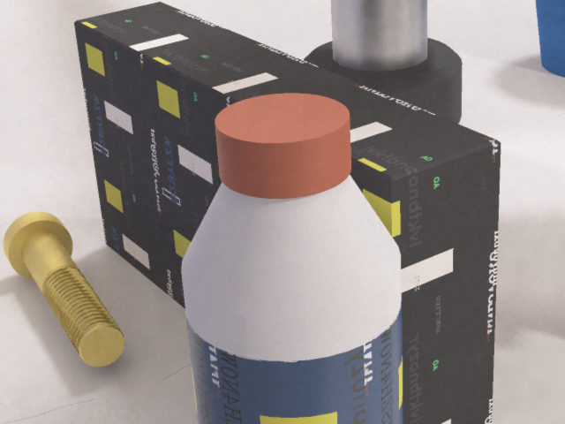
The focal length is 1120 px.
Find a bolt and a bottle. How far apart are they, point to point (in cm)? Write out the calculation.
Bolt: pixel (64, 285), depth ≈ 38.5 cm
Bottle: pixel (292, 276), depth ≈ 24.1 cm
Offset across the image ≈ 7.8 cm
Depth offset = 38.5 - 24.1 = 14.4 cm
Straight-line distance = sqrt(offset across the image^2 + depth offset^2) = sqrt(7.8^2 + 14.4^2) = 16.4 cm
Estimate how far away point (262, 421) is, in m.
0.255
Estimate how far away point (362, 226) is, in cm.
25.0
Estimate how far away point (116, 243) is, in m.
0.440
